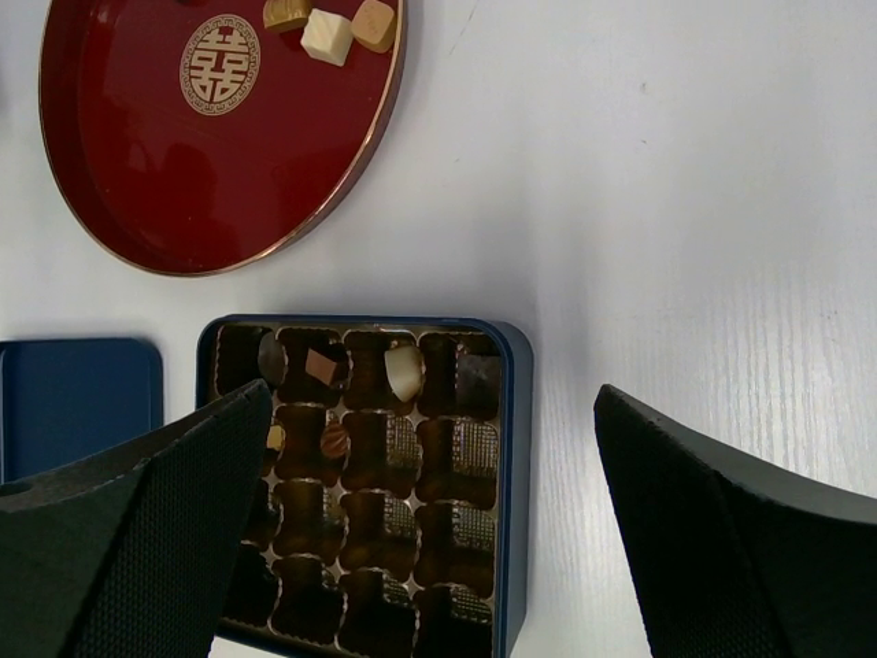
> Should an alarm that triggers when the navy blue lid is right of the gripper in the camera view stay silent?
yes
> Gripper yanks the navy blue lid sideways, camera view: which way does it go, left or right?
right
